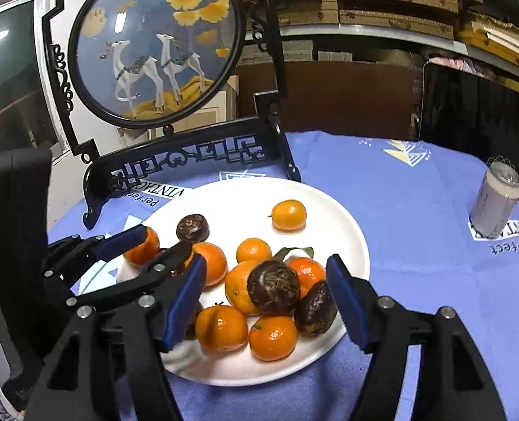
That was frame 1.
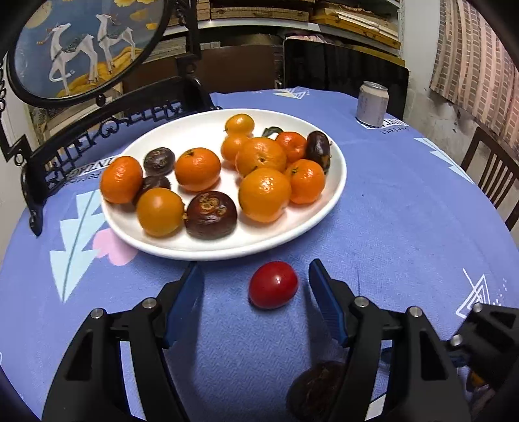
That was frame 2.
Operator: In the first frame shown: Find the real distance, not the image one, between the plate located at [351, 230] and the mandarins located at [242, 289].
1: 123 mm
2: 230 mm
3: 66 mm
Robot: 1: 123 mm
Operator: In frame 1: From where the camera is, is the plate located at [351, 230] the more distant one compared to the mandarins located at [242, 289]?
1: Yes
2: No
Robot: 1: Yes
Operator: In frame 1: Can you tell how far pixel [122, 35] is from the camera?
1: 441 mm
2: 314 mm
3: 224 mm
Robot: 3: 224 mm
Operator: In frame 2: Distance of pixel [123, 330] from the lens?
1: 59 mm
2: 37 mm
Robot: 1: 59 mm
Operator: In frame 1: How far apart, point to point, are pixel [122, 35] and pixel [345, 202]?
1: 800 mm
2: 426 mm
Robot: 2: 426 mm
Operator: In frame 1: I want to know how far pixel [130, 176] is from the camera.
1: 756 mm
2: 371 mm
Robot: 2: 371 mm
